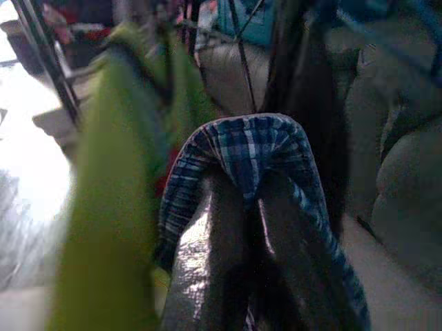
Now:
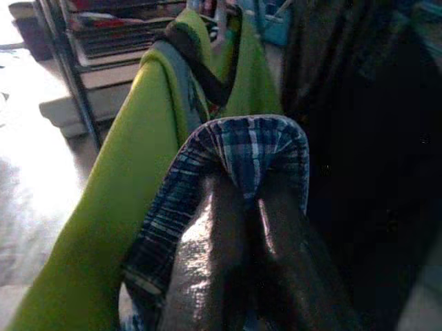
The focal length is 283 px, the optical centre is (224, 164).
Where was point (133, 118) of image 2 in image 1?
moved
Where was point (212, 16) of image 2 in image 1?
[139, 28]
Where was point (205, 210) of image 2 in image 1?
on the gripper
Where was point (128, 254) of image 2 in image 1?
on the gripper
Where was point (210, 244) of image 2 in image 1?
on the gripper
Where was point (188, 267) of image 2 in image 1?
on the gripper
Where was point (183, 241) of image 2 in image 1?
on the gripper
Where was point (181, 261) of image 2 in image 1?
on the gripper
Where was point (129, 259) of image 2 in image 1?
on the gripper
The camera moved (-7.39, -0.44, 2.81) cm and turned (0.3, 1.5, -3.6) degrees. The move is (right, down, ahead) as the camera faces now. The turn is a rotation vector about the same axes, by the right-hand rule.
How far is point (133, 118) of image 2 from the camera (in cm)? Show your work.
Match in image 1: it moved, so can't triangulate
Depth by eye ≈ 13.9 cm
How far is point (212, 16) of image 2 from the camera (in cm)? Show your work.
Match in image 1: (139, 28)
Lens distortion: small
With the camera's turn undone = (139, 28) rotated by (-0.3, -1.5, 3.6) degrees = (140, 23)
Parallax in x = 140 − 212 = -72 px
Pixels from centre = 140 − 224 = -84 px
Depth = (focal length × move right − pixels from centre × move ahead) ÷ parallax = (283 × (-7.39) − (-84) × 2.81) ÷ (-72) = (-2091.37 − (-236.04)) ÷ (-72) = -1855.33 ÷ (-72) = 25.8 cm
